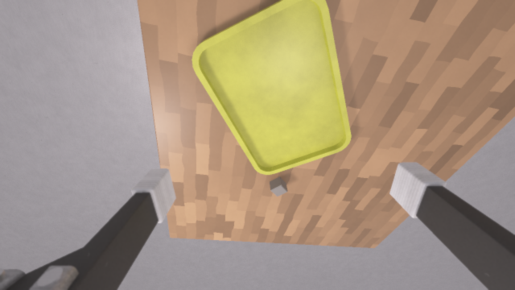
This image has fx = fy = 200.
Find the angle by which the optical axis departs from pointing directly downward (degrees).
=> 37 deg.
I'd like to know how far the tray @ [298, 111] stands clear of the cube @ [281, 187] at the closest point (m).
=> 0.025 m.
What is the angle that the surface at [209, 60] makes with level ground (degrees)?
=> 0 deg.
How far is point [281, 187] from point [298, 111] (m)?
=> 0.153 m.
